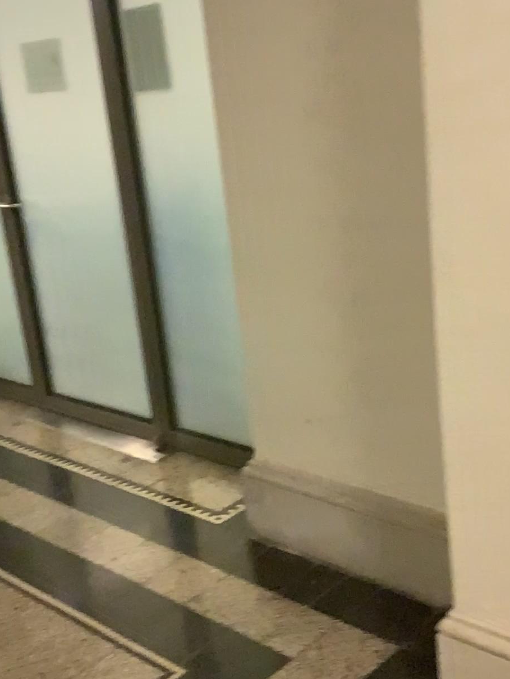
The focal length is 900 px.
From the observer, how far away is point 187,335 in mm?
3632

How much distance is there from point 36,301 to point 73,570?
1866 millimetres

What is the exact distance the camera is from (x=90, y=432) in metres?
4.09

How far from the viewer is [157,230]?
359 cm

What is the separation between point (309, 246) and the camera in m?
2.59

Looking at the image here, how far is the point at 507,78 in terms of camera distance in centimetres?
163

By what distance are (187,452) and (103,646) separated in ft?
4.14

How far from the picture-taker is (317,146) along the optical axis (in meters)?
2.47

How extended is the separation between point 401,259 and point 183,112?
1.31 m

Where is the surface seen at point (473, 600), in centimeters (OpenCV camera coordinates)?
(48, 58, 200)

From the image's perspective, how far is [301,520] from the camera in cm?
289

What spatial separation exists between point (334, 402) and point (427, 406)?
1.15 ft

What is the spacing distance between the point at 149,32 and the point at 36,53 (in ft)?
2.49

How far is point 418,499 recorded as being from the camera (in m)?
2.56

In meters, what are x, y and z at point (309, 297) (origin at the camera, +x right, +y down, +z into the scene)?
(0.16, -0.12, 2.63)

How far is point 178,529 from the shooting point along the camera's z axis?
124 inches

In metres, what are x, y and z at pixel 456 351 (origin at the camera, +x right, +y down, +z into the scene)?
(0.43, 0.03, 1.90)
